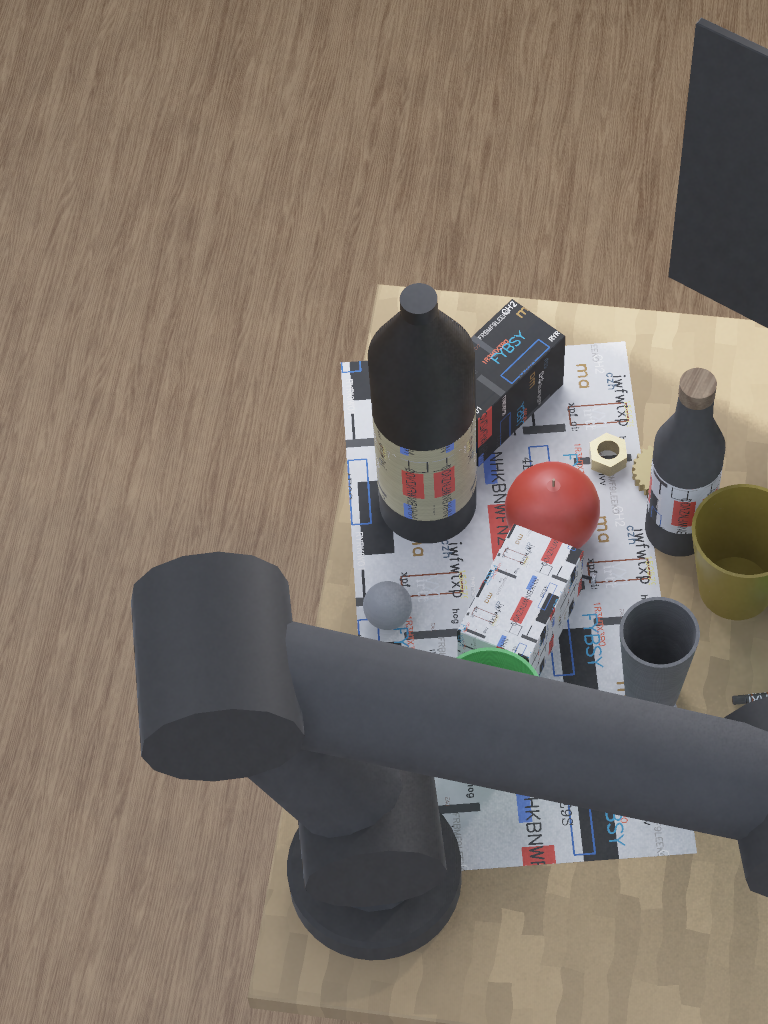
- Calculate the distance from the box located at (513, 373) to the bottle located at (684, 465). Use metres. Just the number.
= 0.2
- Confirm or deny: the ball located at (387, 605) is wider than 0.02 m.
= Yep.
